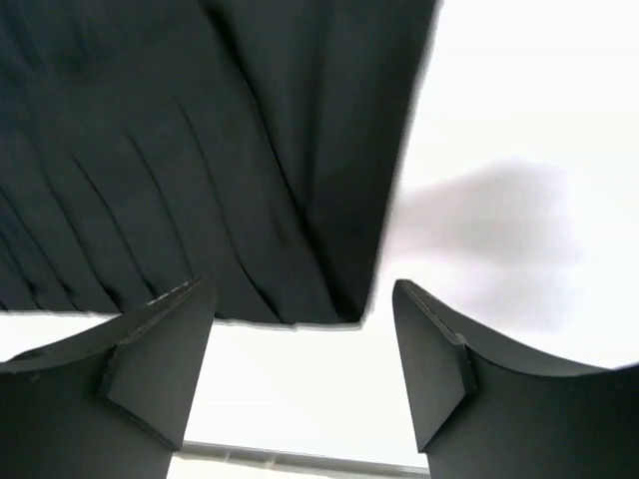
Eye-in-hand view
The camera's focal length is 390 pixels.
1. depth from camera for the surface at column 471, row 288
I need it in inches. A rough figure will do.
9
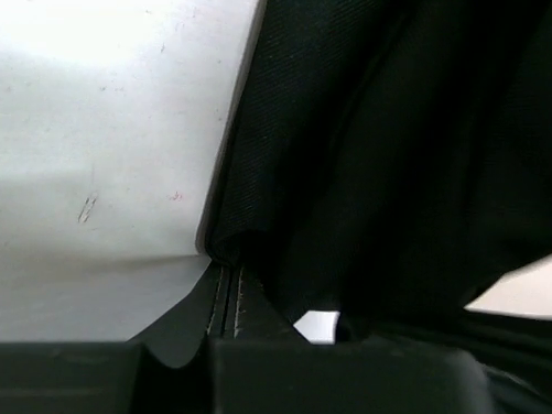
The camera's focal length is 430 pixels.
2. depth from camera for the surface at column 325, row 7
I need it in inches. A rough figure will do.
4
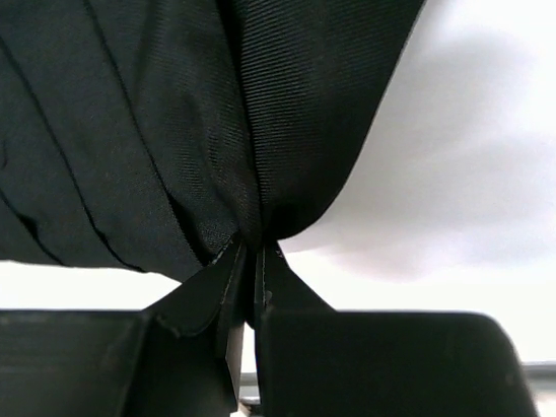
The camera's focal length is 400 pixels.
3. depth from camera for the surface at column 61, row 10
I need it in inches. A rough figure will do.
5
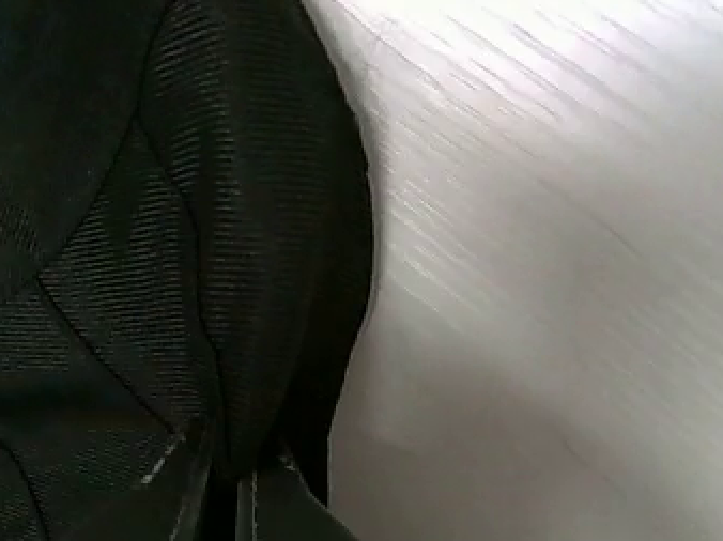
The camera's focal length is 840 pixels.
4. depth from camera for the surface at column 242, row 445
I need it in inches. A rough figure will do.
5
